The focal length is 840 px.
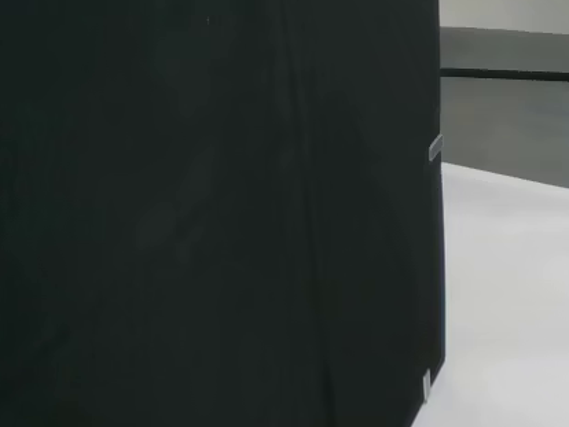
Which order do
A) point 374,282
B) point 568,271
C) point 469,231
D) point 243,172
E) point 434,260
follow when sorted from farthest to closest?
point 469,231 > point 568,271 > point 434,260 > point 374,282 > point 243,172

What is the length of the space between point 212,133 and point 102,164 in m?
0.105

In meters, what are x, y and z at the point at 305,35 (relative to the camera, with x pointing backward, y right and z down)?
(-0.634, 0.016, -0.133)

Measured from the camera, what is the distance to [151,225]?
0.495 meters

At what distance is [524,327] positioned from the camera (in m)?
1.185

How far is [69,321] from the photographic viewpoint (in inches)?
17.45

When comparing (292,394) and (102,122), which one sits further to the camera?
(292,394)

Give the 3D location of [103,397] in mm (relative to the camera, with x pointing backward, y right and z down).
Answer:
(-475, -101, 103)

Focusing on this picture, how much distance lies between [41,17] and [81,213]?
0.098m

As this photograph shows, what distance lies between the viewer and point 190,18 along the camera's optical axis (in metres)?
0.502

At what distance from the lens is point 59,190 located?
425 millimetres

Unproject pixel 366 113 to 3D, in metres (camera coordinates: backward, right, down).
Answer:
(-0.757, 0.074, -0.090)

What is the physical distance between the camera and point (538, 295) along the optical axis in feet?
4.093

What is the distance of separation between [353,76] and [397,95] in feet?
0.368

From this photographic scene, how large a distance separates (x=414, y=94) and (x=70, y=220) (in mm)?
509

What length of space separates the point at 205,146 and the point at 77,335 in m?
0.148

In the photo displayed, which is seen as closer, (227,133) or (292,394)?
(227,133)

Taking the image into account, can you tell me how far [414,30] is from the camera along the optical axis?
839mm

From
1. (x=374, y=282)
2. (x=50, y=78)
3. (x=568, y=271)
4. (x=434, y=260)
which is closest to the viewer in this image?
(x=50, y=78)

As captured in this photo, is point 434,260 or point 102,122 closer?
point 102,122

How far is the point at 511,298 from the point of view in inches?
49.00

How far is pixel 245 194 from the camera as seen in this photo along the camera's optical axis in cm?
58.5

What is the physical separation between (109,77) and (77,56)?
2.5 centimetres
